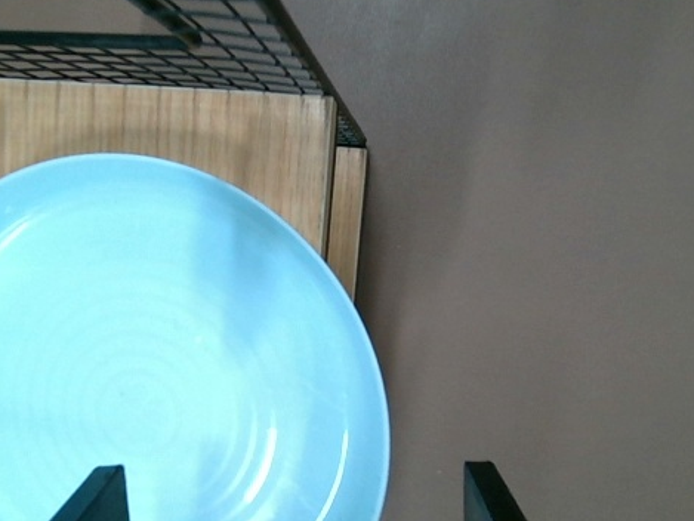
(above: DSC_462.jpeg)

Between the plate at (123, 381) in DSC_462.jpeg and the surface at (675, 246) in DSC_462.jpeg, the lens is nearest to the plate at (123, 381) in DSC_462.jpeg.
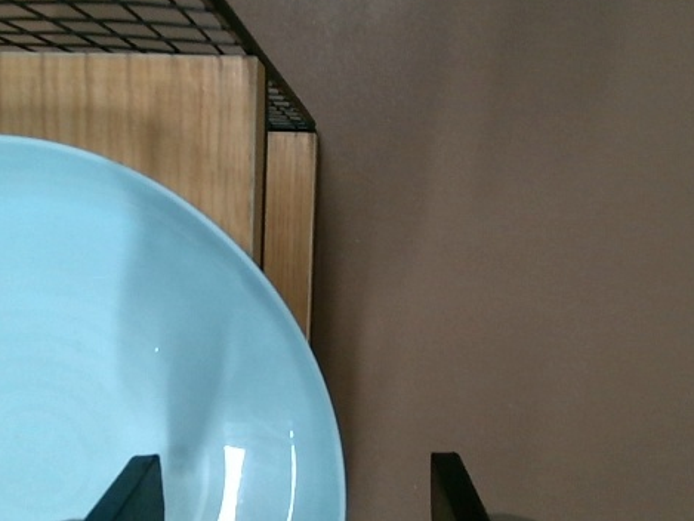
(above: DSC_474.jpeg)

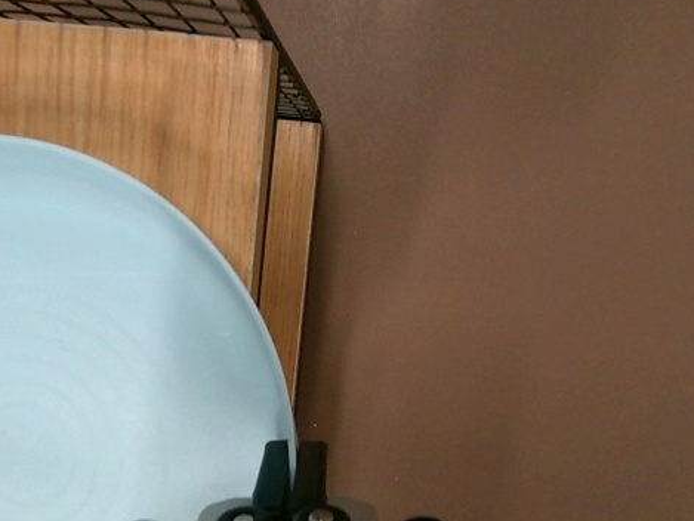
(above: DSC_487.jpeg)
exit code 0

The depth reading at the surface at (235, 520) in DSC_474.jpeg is 15.9 cm.
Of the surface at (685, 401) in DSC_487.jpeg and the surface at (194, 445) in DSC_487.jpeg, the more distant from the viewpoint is the surface at (685, 401) in DSC_487.jpeg.
